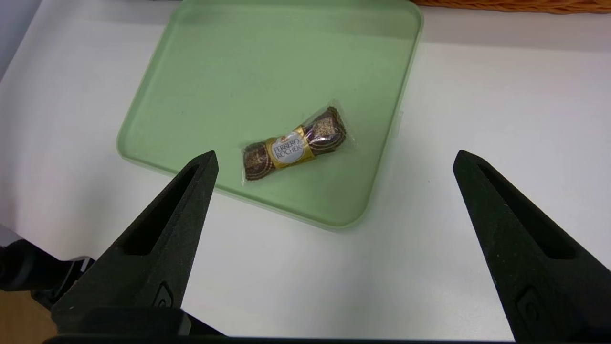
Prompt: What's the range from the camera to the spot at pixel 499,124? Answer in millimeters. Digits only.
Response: 292

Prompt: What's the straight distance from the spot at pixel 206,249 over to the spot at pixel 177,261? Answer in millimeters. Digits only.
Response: 302

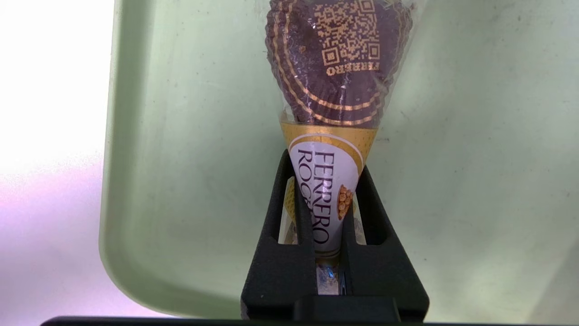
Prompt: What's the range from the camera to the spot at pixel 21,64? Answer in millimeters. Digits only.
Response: 122

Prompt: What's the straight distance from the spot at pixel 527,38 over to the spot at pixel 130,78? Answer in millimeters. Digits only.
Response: 164

